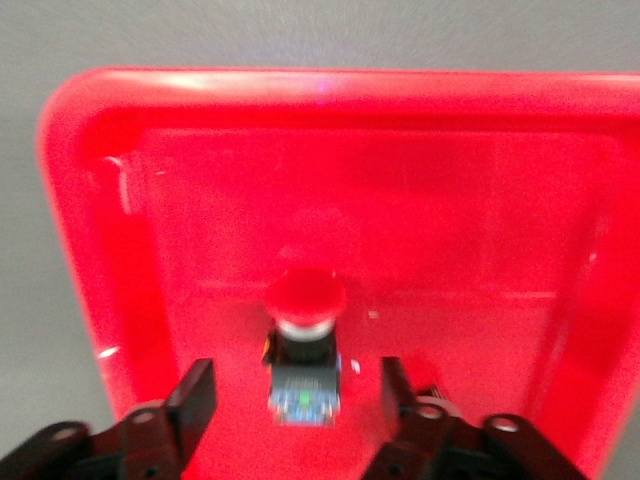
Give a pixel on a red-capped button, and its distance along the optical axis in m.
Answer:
(305, 339), 0.179 m

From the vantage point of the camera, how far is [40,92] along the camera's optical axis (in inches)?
6.59

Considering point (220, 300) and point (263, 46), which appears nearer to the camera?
point (263, 46)

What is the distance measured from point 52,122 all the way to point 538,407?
288 millimetres

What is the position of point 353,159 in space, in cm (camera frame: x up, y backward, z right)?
(3.8, -17.5, 1.4)

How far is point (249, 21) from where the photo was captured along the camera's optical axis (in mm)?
154

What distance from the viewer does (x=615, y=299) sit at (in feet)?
0.608

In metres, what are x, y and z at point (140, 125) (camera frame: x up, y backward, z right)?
(0.051, -0.164, -0.078)

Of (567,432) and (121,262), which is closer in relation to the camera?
(121,262)

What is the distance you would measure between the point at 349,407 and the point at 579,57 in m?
0.214

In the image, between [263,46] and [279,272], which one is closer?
[263,46]

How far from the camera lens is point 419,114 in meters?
0.148

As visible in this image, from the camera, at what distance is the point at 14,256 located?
202 mm

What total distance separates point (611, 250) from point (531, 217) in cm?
4.1

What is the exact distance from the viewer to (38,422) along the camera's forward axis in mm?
253

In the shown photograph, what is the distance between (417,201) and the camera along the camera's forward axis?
183 mm

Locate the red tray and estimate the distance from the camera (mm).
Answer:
(400, 179), 179 mm

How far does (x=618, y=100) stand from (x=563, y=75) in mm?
22

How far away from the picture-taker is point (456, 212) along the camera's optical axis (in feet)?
0.605
